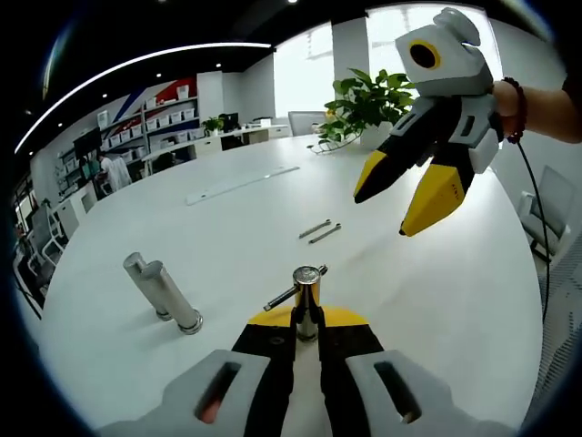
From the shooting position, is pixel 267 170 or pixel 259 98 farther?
pixel 259 98

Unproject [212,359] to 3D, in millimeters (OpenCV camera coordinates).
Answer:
(-32, 50, 50)

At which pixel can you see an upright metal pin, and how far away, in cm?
[308,289], 9.0 cm

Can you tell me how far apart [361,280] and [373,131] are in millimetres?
662

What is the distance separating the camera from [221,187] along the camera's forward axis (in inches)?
16.02

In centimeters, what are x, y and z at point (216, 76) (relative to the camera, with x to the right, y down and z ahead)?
(-238.0, -403.7, 382.1)

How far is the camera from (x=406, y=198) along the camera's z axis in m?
0.316

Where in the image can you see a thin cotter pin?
[289,295]

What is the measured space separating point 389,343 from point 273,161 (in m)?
0.563

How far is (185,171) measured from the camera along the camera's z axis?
60.1 centimetres

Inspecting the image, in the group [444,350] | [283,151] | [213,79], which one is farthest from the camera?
[213,79]

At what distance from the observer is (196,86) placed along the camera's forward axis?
362.4cm

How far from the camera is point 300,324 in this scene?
0.106 meters

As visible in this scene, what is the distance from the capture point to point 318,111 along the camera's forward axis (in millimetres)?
1710

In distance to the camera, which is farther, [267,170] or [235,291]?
[267,170]

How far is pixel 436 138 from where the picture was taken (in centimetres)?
12.2

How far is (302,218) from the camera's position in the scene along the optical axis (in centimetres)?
26.8

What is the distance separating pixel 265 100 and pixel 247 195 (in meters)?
4.715

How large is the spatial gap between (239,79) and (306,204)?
616.2 cm
